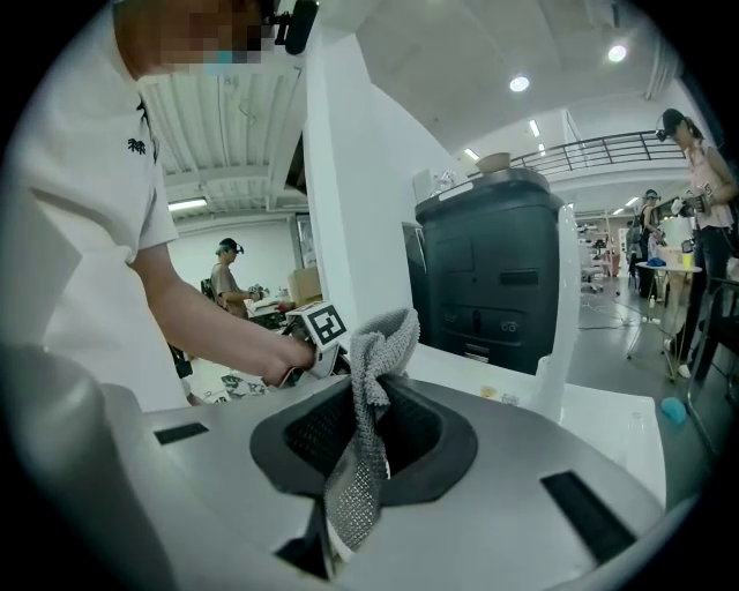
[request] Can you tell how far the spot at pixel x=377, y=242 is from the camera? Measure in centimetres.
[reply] roughly 54.7 cm
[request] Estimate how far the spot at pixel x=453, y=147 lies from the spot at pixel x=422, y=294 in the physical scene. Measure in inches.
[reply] roughly 133.8 in
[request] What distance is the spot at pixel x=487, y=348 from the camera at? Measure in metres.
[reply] roughly 0.549 m
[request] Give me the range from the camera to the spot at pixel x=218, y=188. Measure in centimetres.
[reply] roughly 206.2 cm
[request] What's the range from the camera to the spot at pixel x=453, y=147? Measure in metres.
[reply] roughly 2.561 m
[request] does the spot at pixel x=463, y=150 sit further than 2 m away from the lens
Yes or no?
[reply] yes
